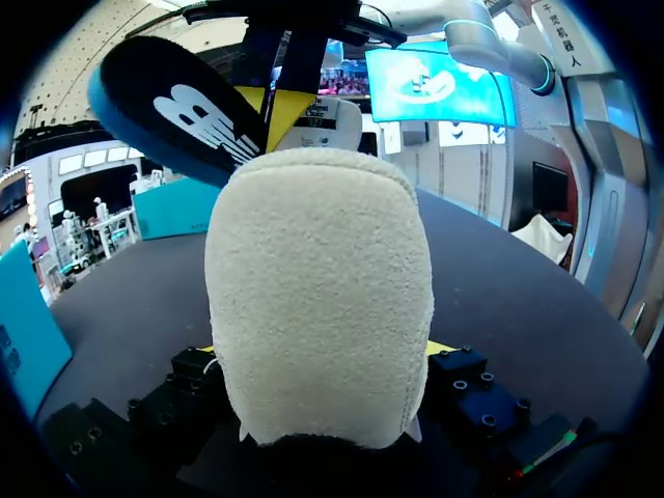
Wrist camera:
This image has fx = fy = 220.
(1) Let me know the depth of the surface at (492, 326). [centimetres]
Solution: 14.1
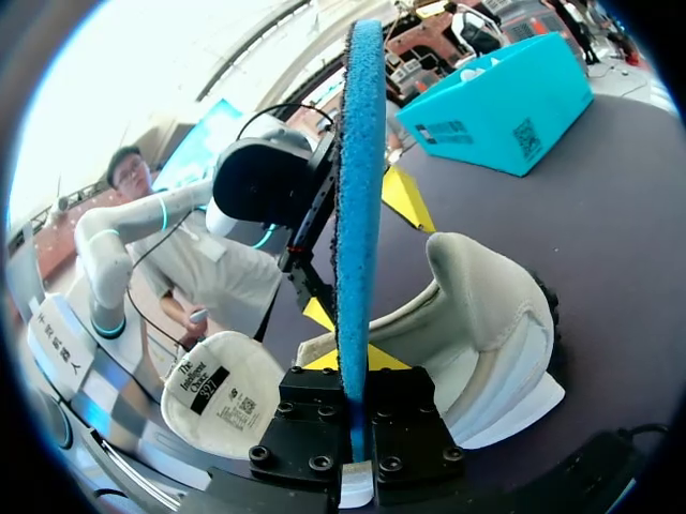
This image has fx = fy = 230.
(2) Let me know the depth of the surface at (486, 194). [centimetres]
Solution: 26.4
